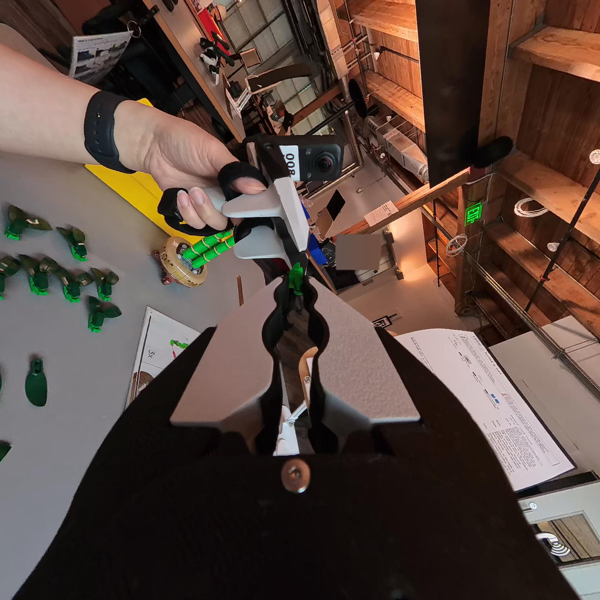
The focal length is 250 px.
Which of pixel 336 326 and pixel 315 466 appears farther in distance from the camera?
pixel 336 326

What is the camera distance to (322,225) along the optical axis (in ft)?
8.915

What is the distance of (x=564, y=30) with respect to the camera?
2.131 m

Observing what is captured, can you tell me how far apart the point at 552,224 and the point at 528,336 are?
164.8 cm

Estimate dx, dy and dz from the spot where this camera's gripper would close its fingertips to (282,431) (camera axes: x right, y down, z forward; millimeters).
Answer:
(-38, 316, 429)

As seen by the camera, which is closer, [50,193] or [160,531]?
[160,531]

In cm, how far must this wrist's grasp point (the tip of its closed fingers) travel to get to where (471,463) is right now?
11.6

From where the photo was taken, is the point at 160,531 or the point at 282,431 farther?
the point at 282,431

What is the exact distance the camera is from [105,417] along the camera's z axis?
28.5 cm

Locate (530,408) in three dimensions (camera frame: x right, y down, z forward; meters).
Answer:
(0.454, 0.215, 0.496)

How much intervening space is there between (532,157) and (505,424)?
4.053 m

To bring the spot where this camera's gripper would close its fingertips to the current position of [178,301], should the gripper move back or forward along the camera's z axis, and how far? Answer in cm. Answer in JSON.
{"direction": "forward", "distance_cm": 32.7}

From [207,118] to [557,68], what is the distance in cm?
422.2

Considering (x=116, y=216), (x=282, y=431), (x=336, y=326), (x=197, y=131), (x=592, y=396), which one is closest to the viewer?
(x=336, y=326)

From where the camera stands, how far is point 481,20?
216.7cm

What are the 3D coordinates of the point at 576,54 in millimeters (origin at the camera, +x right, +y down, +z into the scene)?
(2161, -1919, 1968)

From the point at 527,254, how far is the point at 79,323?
5.028 m

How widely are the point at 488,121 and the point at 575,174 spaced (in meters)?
1.066

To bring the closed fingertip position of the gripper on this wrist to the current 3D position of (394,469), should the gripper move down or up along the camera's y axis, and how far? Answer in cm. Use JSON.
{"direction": "down", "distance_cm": 4.8}

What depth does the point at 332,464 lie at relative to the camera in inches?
2.04

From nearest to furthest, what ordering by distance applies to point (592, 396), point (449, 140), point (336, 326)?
point (336, 326) → point (449, 140) → point (592, 396)

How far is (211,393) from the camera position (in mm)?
71

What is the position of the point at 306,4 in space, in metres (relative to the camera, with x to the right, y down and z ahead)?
(0.132, -5.802, 4.943)

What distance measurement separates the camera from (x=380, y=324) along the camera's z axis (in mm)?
4305

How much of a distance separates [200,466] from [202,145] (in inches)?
9.50

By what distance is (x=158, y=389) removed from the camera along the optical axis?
0.072 m

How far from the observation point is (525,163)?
3.046 m
